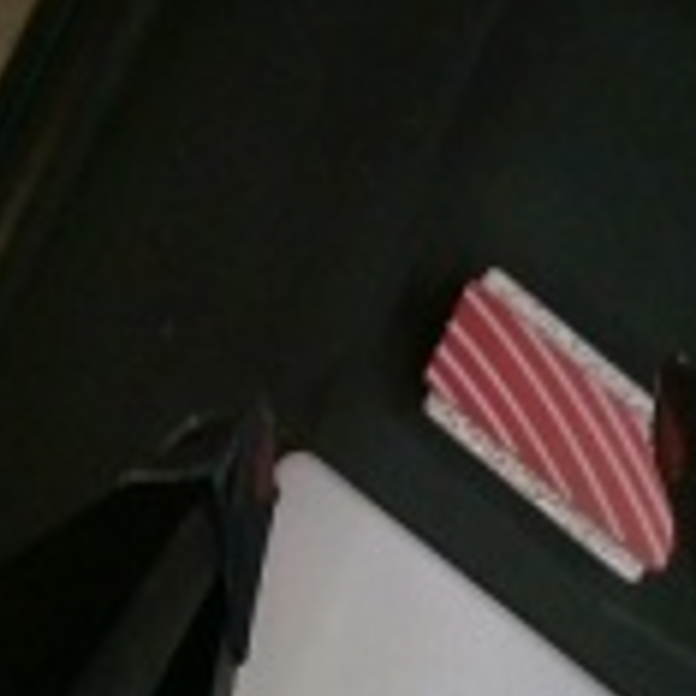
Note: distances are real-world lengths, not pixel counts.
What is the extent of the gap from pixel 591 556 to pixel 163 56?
6.80 inches

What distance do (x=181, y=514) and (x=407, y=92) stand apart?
0.654 feet

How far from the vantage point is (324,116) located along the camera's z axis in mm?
287

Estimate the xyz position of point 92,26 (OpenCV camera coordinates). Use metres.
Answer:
(-0.077, -0.073, 0.287)

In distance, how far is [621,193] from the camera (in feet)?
0.941

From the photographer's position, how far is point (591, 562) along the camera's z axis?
279 mm

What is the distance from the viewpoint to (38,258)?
0.283 m

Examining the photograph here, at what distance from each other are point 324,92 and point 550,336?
3.55 inches

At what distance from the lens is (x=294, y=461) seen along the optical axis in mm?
280

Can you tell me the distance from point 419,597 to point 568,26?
141 millimetres

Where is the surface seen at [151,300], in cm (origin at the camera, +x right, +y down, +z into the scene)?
(-5.8, -1.1, 28.2)

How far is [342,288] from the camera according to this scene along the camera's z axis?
283mm

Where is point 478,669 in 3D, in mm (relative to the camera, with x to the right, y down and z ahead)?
(39, 71, 276)

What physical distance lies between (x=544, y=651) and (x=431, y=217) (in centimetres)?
10.4

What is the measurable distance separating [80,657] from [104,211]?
8.41 inches

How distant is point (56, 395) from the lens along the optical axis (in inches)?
11.03

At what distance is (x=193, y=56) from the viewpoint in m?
0.288

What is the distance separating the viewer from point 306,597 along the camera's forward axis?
10.91 inches
